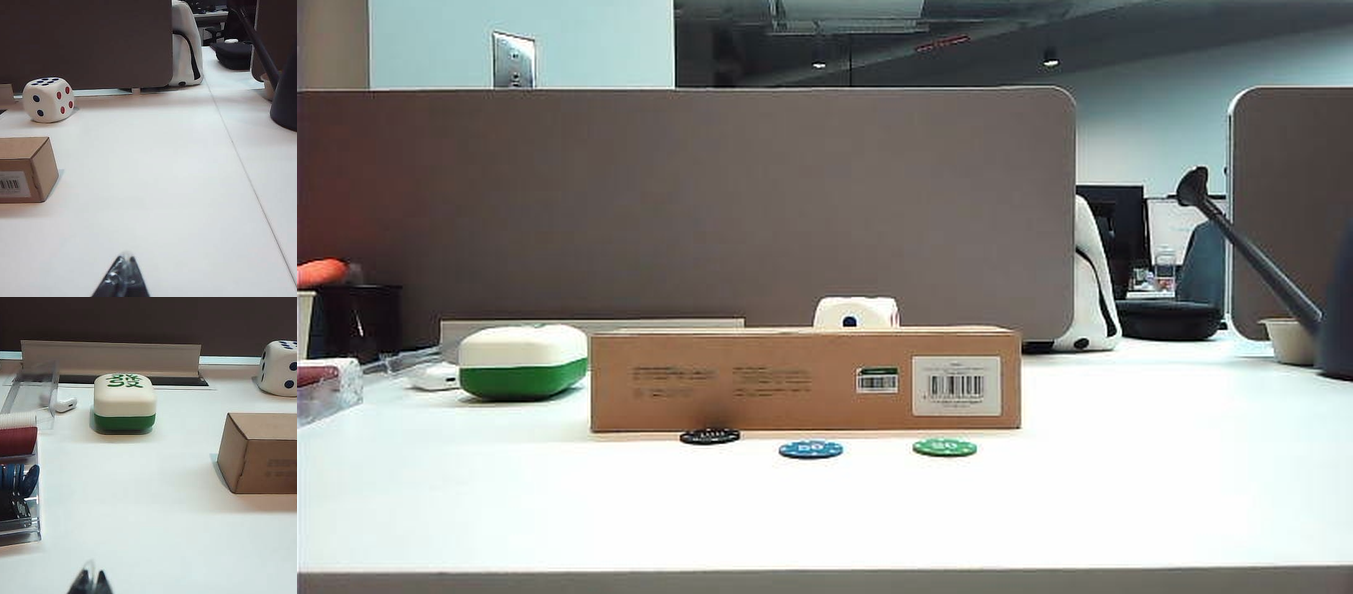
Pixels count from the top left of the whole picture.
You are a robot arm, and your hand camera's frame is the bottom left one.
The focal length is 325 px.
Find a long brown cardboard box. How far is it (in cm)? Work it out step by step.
Location: (287, 453)
Endpoints: (282, 493), (282, 414)
Apparent span = 493 - 414 = 79 px
Physical span ~ 8.8 cm
Depth = focal length * physical span / apparent span = 325 * 8.8 / 79 = 36.2 cm
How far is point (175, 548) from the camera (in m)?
0.29
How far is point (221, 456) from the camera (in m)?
0.39
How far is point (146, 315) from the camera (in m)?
0.67
